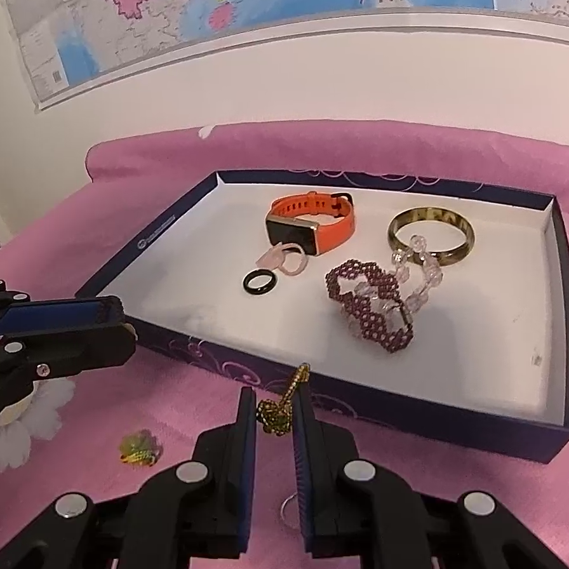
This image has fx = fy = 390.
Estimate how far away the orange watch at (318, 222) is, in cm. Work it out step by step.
Actual size ≈ 6.3 cm
Edge pixels: (266, 227), (354, 219)
Size in pixels = √((354 − 266)² + (227 − 219)²) = 88 px
Distance = focal length × actual size ÷ size in pixels = 390 × 6.3 ÷ 88 = 27.9 cm
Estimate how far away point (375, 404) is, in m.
0.155
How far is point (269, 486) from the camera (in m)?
0.159
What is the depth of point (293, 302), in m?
0.241
